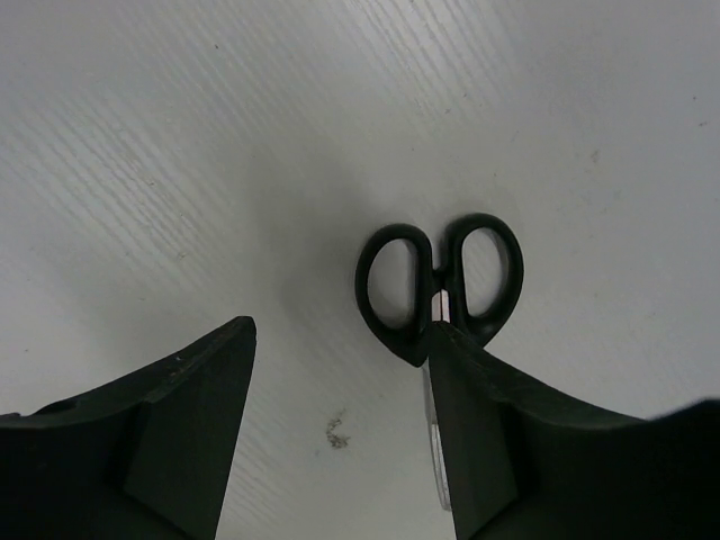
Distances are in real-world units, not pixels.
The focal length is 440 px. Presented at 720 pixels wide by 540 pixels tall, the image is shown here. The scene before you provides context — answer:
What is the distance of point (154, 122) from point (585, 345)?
0.636ft

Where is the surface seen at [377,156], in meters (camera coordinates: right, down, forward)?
(0.008, -0.042, 0.154)

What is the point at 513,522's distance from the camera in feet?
0.244

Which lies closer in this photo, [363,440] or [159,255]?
[159,255]

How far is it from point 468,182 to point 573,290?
0.068m

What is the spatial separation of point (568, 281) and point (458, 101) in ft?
0.286

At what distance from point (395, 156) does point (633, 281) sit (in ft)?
0.382

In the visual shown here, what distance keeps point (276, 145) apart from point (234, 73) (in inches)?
1.00

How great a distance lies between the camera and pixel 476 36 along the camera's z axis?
5.60 inches

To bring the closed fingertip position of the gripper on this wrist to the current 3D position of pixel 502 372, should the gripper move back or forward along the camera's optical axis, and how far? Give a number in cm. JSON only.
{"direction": "back", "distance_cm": 5.3}

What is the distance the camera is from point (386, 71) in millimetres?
144

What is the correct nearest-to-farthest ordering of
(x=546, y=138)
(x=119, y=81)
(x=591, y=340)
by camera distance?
(x=119, y=81)
(x=546, y=138)
(x=591, y=340)

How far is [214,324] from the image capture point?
0.172m

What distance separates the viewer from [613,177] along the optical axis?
0.165 m

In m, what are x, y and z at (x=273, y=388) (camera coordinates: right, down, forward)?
(-0.034, 0.047, 0.187)

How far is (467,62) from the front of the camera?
145mm

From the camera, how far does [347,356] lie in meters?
0.184

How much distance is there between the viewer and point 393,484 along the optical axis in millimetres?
215

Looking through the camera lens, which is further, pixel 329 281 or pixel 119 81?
pixel 329 281

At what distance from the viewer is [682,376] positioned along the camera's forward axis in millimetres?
207

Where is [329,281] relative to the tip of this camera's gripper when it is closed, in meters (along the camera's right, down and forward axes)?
(-0.005, -0.015, 0.021)

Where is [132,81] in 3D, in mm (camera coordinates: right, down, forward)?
(-70, -62, 137)

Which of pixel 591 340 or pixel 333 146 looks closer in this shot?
pixel 333 146

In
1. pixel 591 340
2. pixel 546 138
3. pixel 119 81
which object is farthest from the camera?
pixel 591 340

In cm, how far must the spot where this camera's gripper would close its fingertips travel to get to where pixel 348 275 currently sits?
2.7

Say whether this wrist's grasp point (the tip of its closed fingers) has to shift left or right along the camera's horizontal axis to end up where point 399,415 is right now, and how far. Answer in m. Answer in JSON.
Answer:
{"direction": "right", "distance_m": 0.026}

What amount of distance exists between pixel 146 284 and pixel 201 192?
0.042m
